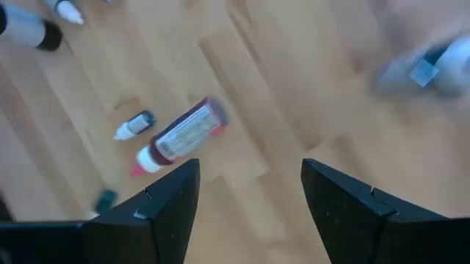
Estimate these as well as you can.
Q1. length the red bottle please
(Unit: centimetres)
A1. 13.2

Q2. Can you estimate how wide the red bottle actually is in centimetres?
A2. 3.3

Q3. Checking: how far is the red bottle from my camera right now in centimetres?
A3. 22.4

